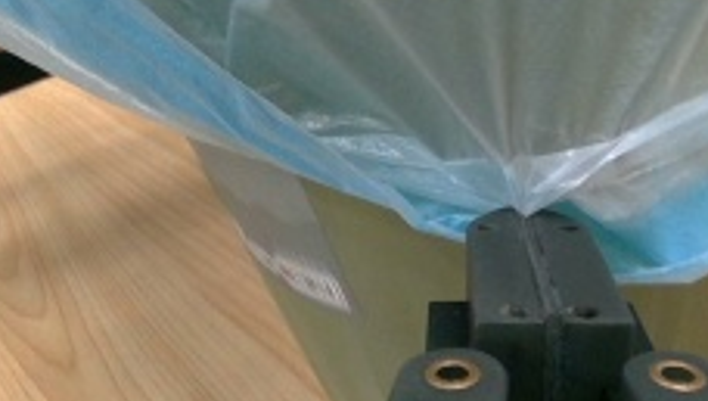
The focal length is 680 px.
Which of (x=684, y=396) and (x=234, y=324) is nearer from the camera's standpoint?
(x=684, y=396)

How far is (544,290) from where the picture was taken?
0.274 ft

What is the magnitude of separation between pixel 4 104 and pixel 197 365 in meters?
0.326

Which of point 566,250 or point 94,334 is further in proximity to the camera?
point 94,334

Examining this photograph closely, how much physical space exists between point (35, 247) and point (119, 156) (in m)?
0.079

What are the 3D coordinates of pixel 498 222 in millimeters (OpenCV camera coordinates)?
(25, 4, 116)

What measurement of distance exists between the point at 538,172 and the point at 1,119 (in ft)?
1.488

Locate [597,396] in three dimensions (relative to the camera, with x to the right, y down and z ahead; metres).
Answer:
(0.029, 0.023, 0.075)

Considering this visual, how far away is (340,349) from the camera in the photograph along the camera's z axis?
0.190 metres

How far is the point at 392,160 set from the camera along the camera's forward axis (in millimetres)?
129

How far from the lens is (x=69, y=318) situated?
0.300 meters

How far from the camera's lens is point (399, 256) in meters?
0.145

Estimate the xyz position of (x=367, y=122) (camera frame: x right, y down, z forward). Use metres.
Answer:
(0.003, -0.015, 0.129)

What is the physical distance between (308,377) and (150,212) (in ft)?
0.490

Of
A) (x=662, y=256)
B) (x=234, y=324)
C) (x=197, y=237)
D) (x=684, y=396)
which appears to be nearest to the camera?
(x=684, y=396)

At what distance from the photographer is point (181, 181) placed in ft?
1.220

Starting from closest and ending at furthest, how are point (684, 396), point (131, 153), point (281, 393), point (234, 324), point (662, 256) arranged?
point (684, 396) < point (662, 256) < point (281, 393) < point (234, 324) < point (131, 153)

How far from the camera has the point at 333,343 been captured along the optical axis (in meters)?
0.190

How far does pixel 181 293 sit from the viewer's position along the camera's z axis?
298 millimetres

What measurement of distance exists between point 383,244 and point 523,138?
4.2cm

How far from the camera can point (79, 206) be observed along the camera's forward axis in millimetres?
372

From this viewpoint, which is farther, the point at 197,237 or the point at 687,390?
the point at 197,237

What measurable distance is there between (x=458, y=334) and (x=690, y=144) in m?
0.048
